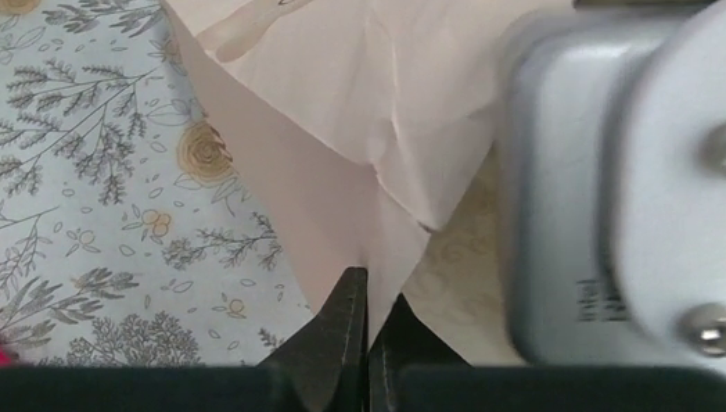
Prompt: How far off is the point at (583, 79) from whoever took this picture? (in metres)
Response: 0.070 m

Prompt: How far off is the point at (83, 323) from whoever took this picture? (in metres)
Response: 0.332 m

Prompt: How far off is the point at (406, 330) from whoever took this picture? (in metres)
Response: 0.100 m

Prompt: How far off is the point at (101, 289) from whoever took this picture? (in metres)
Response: 0.337 m

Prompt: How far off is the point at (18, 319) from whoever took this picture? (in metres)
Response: 0.332 m

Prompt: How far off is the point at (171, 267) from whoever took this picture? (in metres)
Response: 0.341 m

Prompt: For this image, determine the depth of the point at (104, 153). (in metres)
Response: 0.354 m

